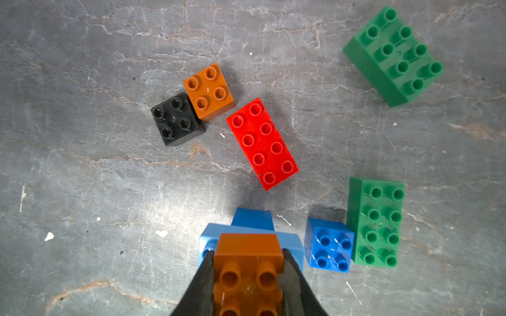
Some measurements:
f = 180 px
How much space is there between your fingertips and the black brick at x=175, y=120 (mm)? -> 110
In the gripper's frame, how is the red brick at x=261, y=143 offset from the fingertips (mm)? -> 10 right; 34 up; 68 forward
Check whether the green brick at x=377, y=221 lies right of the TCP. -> Yes
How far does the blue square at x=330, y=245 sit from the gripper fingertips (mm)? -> 77
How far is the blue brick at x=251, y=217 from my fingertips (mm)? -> 51
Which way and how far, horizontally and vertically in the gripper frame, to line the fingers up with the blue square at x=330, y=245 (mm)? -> 63 right; 30 down
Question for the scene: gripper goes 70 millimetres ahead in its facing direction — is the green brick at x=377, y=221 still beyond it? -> No
